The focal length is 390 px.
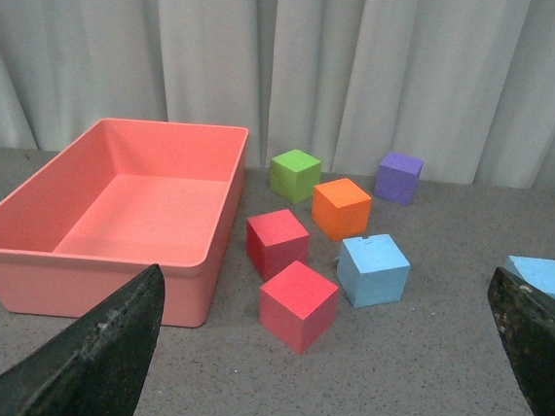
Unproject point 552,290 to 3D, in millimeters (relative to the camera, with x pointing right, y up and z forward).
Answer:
(300, -90, 412)

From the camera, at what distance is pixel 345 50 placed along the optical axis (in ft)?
2.090

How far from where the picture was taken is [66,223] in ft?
1.795

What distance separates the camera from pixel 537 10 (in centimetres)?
57.3

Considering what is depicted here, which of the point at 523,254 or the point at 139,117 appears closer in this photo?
the point at 523,254

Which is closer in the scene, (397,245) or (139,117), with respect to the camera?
(397,245)

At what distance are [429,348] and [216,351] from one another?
9.00 inches

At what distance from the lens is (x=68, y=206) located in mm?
549

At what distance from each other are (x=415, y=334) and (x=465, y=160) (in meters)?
0.397

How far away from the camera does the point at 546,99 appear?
2.037 feet

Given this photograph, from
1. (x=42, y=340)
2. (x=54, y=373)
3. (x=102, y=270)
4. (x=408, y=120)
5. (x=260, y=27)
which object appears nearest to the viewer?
(x=54, y=373)

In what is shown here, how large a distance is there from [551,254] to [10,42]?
94.8 cm

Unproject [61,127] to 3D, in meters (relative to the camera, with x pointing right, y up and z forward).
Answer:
(-0.422, 0.157, 0.766)

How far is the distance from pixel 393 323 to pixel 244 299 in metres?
0.175

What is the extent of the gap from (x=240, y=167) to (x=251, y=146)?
17.4cm

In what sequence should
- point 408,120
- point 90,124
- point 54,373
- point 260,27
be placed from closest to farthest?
point 54,373
point 260,27
point 408,120
point 90,124

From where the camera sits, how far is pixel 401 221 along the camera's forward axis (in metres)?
0.614

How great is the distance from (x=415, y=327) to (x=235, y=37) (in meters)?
0.505

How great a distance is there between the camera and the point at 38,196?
0.484m

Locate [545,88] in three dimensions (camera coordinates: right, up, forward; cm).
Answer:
(43.6, 19.4, 61.5)

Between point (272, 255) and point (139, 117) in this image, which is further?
point (139, 117)

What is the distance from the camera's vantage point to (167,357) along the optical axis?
0.396 metres

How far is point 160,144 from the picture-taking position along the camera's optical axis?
65.7 centimetres
